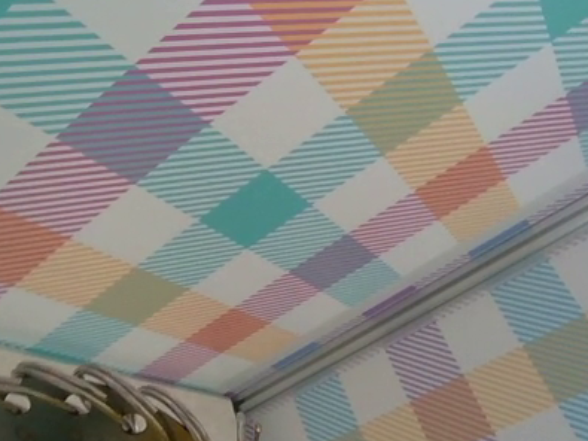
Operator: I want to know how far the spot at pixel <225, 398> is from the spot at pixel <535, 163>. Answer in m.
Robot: 0.567 meters.
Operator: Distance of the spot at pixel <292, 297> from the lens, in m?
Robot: 0.772 meters.
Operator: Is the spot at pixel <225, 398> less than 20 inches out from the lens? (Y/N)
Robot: N.
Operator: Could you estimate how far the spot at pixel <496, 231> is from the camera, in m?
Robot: 0.823 meters.
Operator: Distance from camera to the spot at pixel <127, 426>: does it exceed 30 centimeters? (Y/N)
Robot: N.
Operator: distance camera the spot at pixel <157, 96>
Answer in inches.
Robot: 17.7 inches.
